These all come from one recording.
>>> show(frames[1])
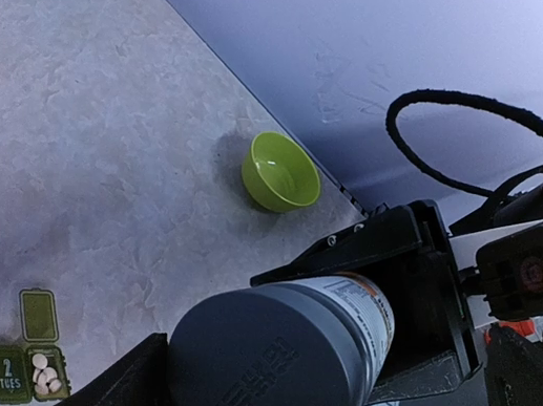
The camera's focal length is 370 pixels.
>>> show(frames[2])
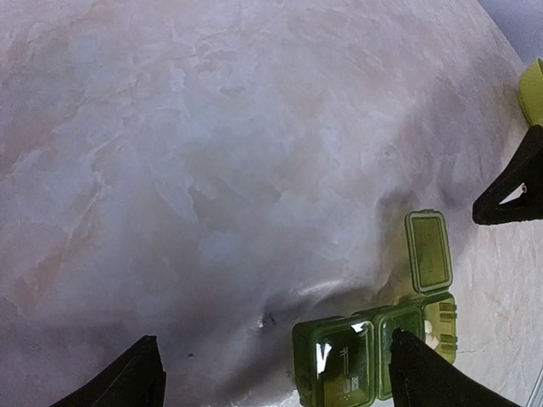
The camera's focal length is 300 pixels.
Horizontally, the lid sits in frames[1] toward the left.
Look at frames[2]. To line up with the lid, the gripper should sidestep right.
